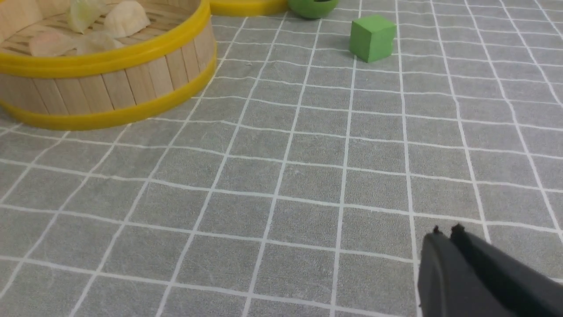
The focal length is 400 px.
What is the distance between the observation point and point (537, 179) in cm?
30.4

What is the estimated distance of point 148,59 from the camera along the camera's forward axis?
33.5cm

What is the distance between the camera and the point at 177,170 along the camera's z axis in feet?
1.025

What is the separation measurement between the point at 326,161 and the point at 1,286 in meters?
0.231

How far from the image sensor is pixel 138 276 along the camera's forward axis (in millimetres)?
244

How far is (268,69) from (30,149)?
23.2 centimetres

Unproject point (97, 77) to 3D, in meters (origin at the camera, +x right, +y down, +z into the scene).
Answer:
(-0.155, -0.072, 0.324)

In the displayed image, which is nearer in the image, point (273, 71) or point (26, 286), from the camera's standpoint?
point (26, 286)

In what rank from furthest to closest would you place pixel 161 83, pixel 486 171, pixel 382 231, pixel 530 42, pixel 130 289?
1. pixel 530 42
2. pixel 161 83
3. pixel 486 171
4. pixel 382 231
5. pixel 130 289

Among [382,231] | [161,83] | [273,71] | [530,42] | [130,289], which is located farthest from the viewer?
[530,42]

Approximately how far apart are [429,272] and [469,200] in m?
0.217

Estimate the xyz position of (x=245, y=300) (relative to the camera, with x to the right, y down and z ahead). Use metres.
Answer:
(-0.026, 0.078, 0.231)

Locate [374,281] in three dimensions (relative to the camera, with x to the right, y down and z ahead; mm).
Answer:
(51, 70, 240)

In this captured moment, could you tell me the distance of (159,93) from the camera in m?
0.361

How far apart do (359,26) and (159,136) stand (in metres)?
0.237

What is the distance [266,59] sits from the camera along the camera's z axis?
1.451 feet

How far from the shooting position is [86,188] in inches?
11.75

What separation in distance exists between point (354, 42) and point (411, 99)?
10.1cm

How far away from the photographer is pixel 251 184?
0.302 meters

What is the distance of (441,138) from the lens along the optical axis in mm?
341

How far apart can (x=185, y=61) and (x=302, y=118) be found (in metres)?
0.119

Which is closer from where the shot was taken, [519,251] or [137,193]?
[519,251]

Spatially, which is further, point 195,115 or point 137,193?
point 195,115
